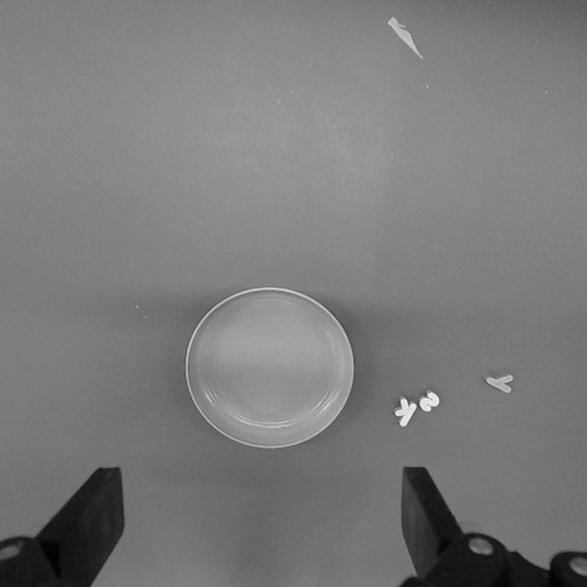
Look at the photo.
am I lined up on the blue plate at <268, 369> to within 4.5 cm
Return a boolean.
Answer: False
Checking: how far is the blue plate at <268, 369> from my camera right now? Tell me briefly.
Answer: Depth: 57.7 cm.
